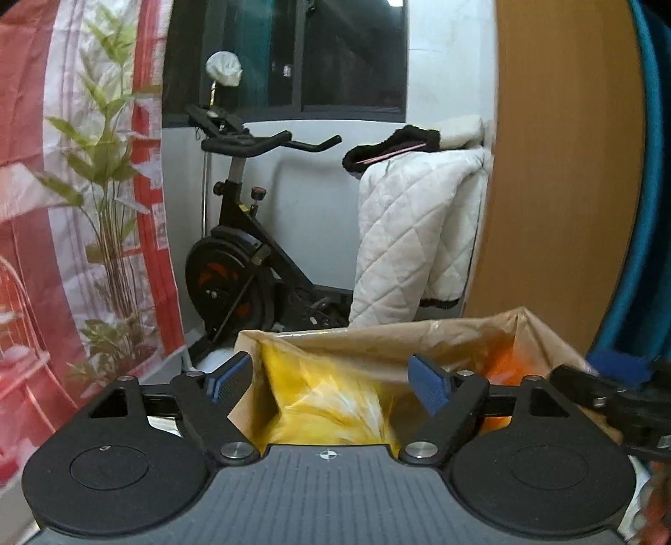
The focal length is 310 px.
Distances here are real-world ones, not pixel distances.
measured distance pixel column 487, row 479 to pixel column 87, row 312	35.8 in
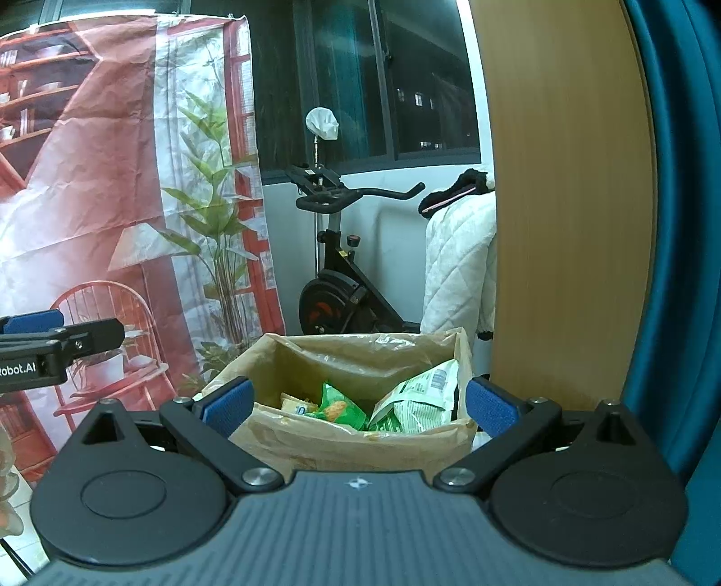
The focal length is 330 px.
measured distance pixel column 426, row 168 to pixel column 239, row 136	28.6 in
